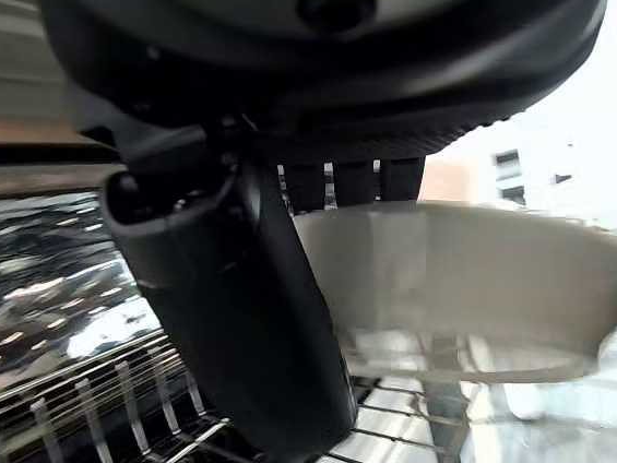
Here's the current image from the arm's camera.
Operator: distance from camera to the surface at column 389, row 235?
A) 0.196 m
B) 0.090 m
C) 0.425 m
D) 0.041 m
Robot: B)
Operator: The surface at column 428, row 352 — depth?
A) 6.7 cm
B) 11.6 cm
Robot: B)
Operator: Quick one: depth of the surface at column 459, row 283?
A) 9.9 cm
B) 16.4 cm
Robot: A)
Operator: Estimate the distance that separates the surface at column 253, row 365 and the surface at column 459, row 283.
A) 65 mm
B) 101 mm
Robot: A)
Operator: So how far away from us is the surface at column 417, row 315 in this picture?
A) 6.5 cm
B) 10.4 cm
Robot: B)
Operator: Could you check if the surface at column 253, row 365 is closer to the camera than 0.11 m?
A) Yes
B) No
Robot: A)
